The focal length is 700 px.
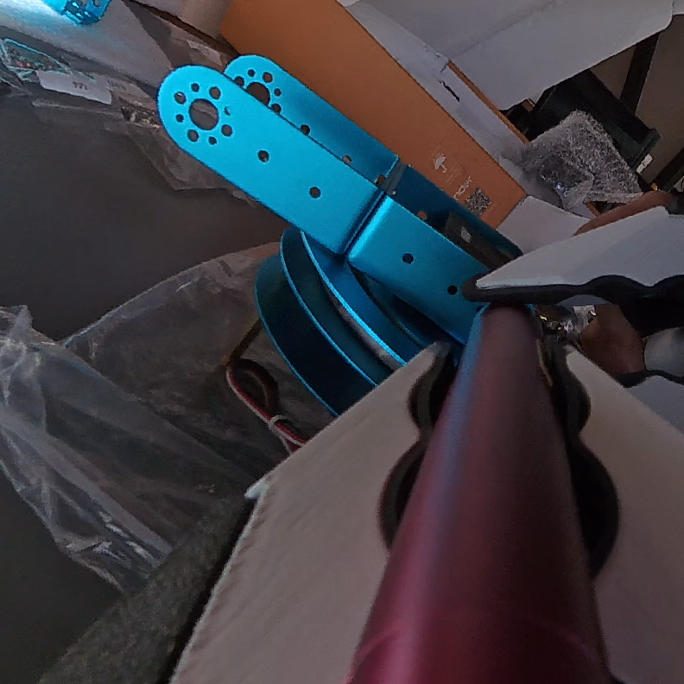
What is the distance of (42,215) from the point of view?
29.8 cm

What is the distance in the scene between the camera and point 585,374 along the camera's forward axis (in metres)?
0.115

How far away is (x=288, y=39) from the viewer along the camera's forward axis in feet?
1.968

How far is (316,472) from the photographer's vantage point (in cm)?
10.0

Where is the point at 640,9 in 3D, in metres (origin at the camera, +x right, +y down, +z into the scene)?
(0.333, -0.357, 0.741)

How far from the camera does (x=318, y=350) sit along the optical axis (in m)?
0.213

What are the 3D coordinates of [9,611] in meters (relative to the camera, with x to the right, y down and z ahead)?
(-0.070, 0.062, 0.172)

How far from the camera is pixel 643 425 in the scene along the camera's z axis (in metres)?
0.099

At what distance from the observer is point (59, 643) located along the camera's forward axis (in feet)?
0.561

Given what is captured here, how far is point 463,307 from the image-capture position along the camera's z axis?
22.4 centimetres

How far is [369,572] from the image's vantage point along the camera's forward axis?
80mm

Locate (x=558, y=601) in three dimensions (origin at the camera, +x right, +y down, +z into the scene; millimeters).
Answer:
(19, 23, 56)
